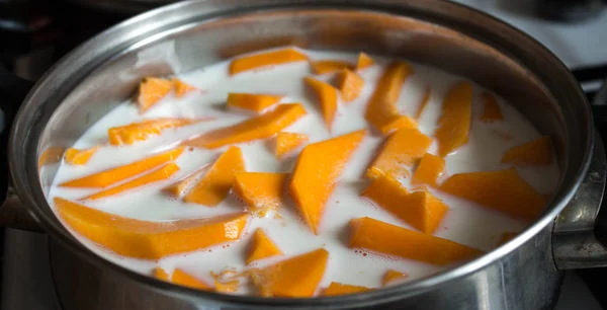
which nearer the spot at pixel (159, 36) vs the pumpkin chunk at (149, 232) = pumpkin chunk at (149, 232)
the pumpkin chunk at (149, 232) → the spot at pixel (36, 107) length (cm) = 7.8
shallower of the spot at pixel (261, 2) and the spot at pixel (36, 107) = spot at pixel (36, 107)
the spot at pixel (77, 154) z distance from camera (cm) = 51.5
